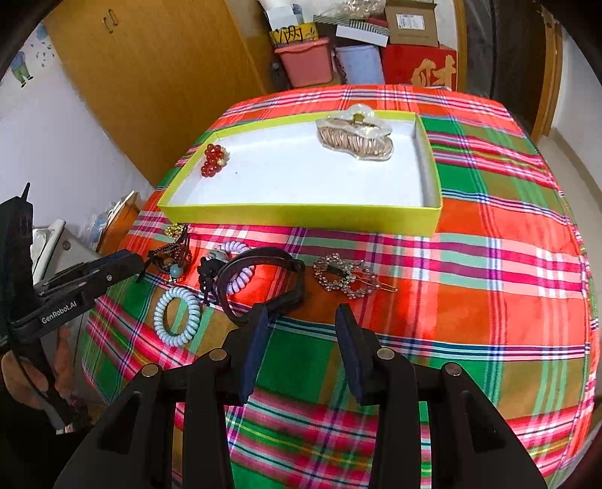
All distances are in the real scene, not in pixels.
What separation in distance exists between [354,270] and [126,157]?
50.65 inches

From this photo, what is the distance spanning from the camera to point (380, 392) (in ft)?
0.210

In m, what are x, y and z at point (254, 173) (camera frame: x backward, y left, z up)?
(-0.253, 0.052, 0.092)

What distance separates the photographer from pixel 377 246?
0.166 metres

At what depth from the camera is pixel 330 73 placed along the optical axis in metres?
0.765

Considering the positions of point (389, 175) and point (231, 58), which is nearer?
point (389, 175)

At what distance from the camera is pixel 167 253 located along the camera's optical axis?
0.218 m

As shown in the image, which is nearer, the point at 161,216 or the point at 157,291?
the point at 157,291

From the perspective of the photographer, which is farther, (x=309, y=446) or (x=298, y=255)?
(x=298, y=255)

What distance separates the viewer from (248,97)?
0.659m

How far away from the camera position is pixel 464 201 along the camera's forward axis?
16.4cm

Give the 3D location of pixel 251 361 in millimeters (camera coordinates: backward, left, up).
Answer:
(-81, 19, -42)

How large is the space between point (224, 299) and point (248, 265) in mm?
32

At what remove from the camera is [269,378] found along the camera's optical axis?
137 mm

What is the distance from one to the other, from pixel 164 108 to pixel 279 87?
0.466 m

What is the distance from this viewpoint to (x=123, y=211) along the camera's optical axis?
0.725m

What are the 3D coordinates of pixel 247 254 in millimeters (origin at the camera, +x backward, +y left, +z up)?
(-170, 39, -1)

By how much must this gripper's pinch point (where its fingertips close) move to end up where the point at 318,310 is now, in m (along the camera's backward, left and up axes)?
(-0.025, -0.012, -0.003)

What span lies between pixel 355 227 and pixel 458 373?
0.130 m

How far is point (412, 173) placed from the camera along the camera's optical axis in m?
0.195

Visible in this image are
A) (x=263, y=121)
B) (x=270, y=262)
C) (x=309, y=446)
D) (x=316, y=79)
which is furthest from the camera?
(x=316, y=79)

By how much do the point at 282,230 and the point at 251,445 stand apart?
0.173m

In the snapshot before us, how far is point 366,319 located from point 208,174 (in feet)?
0.837

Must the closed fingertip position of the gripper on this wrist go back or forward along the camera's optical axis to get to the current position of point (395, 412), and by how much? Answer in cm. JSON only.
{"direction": "back", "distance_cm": 7.9}

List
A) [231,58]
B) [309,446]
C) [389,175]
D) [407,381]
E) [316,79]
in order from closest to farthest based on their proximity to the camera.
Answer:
[407,381], [309,446], [389,175], [231,58], [316,79]

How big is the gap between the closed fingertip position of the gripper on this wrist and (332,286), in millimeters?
39

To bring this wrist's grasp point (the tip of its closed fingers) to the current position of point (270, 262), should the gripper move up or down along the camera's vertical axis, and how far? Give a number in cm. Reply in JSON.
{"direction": "up", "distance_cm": 2.9}
